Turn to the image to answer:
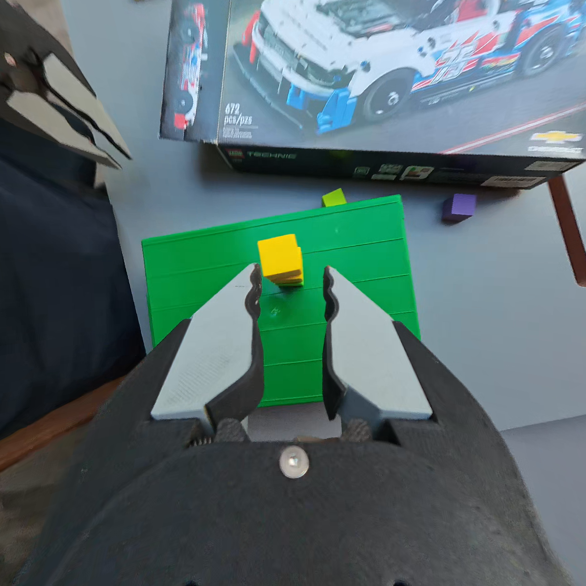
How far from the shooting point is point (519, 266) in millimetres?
313

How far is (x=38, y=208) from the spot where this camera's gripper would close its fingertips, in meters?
0.317

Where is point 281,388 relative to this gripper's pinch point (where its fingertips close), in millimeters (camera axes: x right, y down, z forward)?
(-11, 108, 88)

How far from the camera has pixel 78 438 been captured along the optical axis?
1.239 metres

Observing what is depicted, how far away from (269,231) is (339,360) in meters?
0.188

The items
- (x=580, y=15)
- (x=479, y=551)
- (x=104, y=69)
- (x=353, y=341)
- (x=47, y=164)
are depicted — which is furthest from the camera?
(x=104, y=69)

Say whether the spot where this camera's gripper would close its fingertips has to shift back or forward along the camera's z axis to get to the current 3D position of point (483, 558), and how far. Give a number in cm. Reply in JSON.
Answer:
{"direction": "back", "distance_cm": 11.4}

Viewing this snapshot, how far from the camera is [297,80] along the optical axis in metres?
0.272

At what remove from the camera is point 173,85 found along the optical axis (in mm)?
282

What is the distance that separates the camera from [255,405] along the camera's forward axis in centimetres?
7.5

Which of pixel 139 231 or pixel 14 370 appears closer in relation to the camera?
pixel 14 370

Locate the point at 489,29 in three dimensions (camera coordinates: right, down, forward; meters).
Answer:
(0.200, -0.269, 0.251)

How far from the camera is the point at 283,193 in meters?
0.344

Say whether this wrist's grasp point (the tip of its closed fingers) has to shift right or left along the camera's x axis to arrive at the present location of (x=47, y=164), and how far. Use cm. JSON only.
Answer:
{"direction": "left", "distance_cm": 31.7}

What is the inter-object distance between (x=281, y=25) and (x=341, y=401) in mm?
386

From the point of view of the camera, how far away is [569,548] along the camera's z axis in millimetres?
359

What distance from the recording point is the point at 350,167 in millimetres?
298

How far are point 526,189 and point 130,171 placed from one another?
0.536 m

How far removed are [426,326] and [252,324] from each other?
303 millimetres

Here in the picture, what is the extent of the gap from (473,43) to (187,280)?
38.2 centimetres

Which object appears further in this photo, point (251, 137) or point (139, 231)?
point (139, 231)

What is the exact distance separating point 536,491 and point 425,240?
408 millimetres

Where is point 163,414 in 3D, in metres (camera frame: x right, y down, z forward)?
(-0.033, 0.031, 0.062)

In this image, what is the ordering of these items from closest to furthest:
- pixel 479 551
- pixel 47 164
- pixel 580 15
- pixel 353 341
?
pixel 479 551 < pixel 353 341 < pixel 580 15 < pixel 47 164

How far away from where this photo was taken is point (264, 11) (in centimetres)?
27.3

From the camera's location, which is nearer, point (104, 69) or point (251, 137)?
point (251, 137)

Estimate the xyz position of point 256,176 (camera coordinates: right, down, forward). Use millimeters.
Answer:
(-52, -165, 348)
